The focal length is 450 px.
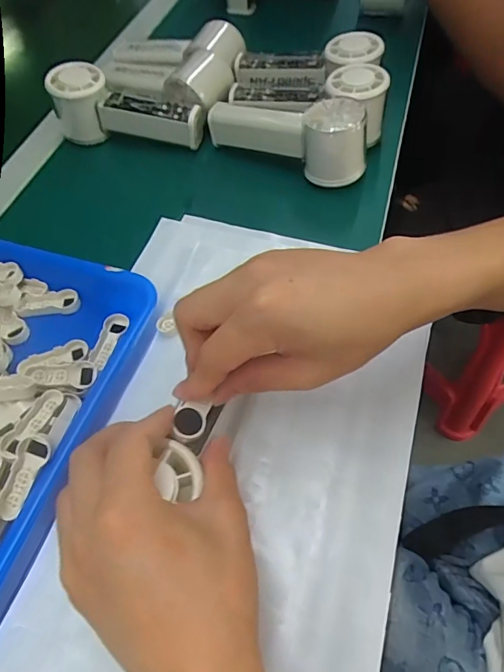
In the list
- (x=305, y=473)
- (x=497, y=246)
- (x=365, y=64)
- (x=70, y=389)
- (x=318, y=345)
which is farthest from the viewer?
(x=365, y=64)

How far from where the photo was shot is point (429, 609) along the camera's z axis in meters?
0.340

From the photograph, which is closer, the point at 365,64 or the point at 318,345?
the point at 318,345

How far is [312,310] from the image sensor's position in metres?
0.207

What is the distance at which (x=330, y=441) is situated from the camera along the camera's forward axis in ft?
0.963

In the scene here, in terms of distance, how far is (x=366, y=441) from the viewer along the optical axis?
0.292m

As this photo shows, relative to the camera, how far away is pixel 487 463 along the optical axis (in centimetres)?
42.0

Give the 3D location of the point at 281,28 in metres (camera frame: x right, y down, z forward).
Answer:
(0.040, -0.427, 0.631)

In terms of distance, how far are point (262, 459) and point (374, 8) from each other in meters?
0.609

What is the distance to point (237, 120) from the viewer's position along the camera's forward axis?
1.416ft

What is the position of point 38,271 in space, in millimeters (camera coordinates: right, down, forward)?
(-174, -52, 370)

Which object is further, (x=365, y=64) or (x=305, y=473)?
(x=365, y=64)

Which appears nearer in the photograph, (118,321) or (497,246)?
(497,246)

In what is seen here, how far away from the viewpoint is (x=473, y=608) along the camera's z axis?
35.3cm

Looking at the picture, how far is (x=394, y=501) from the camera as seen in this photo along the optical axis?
271 mm

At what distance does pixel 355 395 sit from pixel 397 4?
0.550 meters

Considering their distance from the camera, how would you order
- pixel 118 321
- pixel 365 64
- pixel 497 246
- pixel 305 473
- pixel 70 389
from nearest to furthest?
pixel 497 246 → pixel 305 473 → pixel 70 389 → pixel 118 321 → pixel 365 64

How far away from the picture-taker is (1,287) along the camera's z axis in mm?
360

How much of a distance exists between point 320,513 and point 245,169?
13.34 inches

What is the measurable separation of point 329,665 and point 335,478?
0.311 ft

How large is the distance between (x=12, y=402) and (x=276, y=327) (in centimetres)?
19.9

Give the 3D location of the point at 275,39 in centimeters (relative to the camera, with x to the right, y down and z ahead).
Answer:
(3.2, -41.0, 62.8)

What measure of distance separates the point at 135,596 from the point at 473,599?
305 mm
